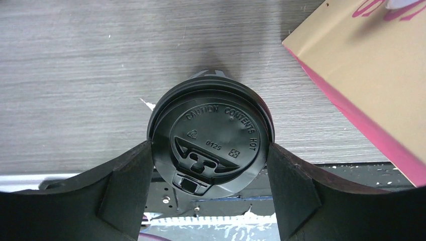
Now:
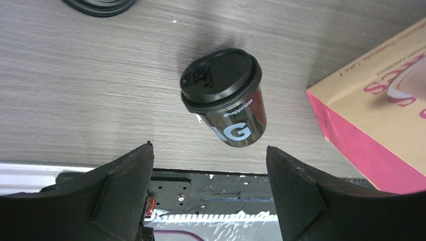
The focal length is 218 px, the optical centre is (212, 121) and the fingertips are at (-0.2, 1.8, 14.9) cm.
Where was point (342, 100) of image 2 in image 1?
[318, 42]
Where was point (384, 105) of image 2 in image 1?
[375, 29]
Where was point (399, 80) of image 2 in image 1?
out of view
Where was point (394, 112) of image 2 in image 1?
[388, 37]
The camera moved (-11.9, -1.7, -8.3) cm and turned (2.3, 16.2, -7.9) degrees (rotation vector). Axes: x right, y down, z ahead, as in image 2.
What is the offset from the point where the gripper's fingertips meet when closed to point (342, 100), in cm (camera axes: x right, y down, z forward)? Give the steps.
Match in image 1: (318, 42)
Lens distortion: small
Corrected for the turn = (318, 42) rotated by (-2.3, -16.2, 7.9) degrees = (257, 68)
Parallax in x = 257 - 342 = -85 px
Pixels from centre = 257 - 212 = 45 px
Depth = (focal length * move right - pixels from centre * move ahead) / parallax = (218 * (-11.9) - 45 * (-8.3)) / (-85) = (-2594.2 - (-373.5)) / (-85) = -2220.7 / (-85) = 26.1 cm
Right of the camera ~ 15.7 cm
Down from the camera ~ -2.6 cm
From the fingertips = (right, down, depth) - fingertips = (15.7, -2.6, 26.1) - (-0.2, 1.8, 14.9) = (15.9, -4.4, 11.2) cm
Would the fingertips close on that exact spot? no
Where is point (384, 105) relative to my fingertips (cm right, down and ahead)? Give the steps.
Match in image 1: (375, 29)
Lens distortion: small
Corrected for the turn = (375, 29) rotated by (-2.3, -16.2, 7.9) degrees = (301, 68)
Parallax in x = 301 - 384 = -83 px
Pixels from centre = 301 - 212 = 89 px
Depth = (focal length * move right - pixels from centre * move ahead) / parallax = (218 * (-11.9) - 89 * (-8.3)) / (-83) = (-2594.2 - (-738.7)) / (-83) = -1855.5 / (-83) = 22.4 cm
Right of the camera ~ 17.9 cm
Down from the camera ~ -1.7 cm
From the fingertips = (right, down, depth) - fingertips = (17.9, -1.7, 22.4) - (-0.2, 1.8, 14.9) = (18.1, -3.5, 7.5) cm
Would the fingertips close on that exact spot? no
